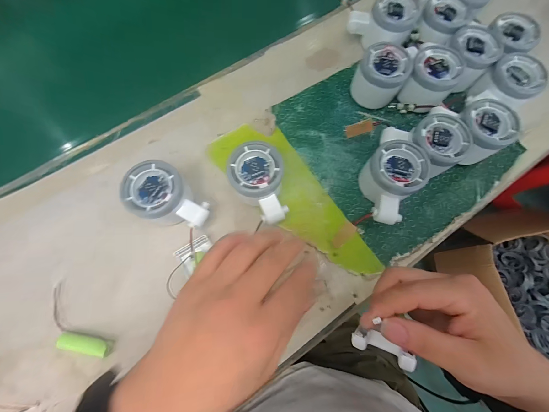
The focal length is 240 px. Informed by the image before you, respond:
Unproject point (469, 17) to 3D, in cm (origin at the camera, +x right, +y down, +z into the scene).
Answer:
(24.2, -23.5, 30.5)

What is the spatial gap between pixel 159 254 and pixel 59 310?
11.2cm

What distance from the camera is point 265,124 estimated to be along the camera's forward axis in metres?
0.314

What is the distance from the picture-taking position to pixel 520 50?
29.6 cm

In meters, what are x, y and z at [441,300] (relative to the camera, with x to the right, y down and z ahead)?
(0.105, 0.060, 0.155)

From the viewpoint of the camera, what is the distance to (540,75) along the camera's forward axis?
282 millimetres

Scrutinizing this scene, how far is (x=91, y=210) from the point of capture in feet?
0.912

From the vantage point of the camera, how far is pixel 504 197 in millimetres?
1069

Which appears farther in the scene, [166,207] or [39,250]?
[39,250]

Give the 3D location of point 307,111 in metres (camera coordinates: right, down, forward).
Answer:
(0.044, -0.125, 0.323)

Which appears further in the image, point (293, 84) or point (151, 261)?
point (293, 84)

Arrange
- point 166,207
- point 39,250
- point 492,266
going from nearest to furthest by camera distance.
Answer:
point 166,207 < point 39,250 < point 492,266

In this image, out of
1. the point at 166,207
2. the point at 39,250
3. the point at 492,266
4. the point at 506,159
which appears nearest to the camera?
the point at 166,207

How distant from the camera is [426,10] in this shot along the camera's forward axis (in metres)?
0.320

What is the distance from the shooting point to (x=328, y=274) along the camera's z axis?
0.266 meters

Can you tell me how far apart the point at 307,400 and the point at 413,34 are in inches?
18.98

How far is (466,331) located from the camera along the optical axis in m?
0.152

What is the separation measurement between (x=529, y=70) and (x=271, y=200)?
342 mm

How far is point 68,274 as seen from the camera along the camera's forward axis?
0.869 ft

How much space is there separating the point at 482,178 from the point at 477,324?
0.741ft

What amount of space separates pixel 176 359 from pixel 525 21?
52.6 cm

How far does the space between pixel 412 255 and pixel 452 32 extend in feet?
0.916

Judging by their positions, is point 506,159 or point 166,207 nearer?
point 166,207
